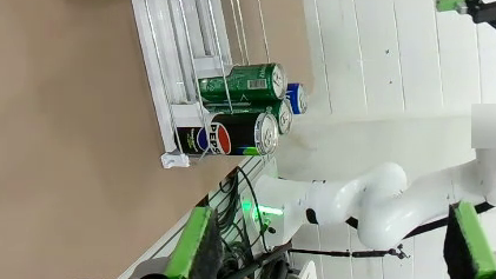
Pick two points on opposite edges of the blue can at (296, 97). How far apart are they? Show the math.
Physical span ≈ 4.8 cm
Endpoints: (296, 82), (296, 113)
Apparent span = 113 - 82 = 31 px
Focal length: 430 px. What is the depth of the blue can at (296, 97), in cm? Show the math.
Depth = focal length × physical span / apparent span = 430 × 4.8 / 31 = 66.6 cm
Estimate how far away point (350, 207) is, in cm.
100.5
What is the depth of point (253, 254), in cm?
108.6
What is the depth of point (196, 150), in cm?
55.9
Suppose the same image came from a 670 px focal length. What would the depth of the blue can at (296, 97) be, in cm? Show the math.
Depth = focal length × physical span / apparent span = 670 × 4.8 / 31 = 103.7 cm
